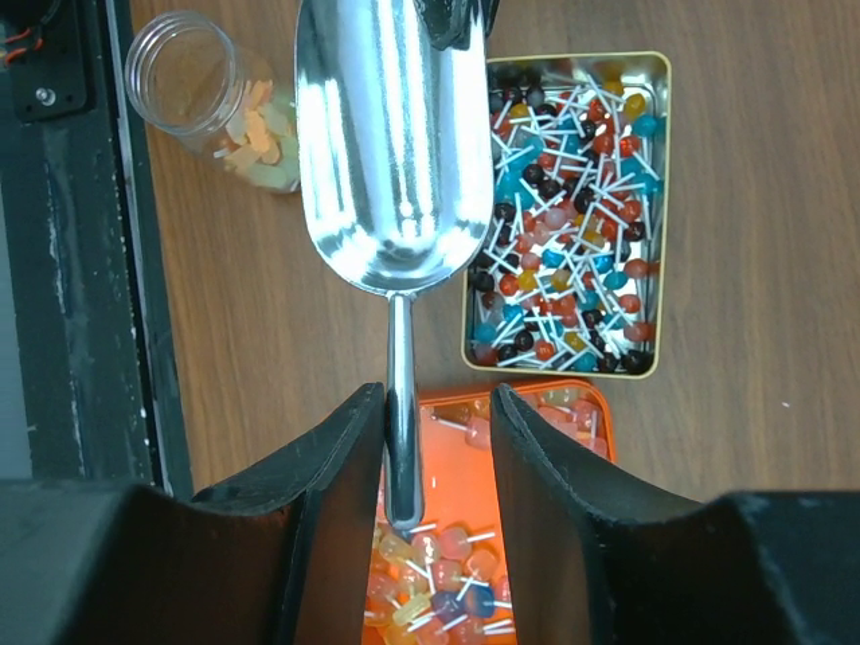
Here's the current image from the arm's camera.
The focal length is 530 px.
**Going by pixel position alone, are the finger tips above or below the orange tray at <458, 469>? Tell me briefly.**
The finger tips appear above the orange tray at <458, 469> in the camera image.

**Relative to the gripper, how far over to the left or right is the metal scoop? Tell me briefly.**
Roughly 11mm to the left for the metal scoop.

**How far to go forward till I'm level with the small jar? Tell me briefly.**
211mm or so.

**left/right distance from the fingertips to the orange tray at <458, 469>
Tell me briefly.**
Around 14mm to the right.

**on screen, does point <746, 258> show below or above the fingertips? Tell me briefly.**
In the picture, point <746, 258> is above the fingertips.

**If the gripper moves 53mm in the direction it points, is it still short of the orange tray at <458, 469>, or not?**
yes

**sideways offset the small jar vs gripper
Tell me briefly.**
Just about 133mm to the left.

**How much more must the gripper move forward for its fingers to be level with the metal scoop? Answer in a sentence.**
I'd say 45mm.

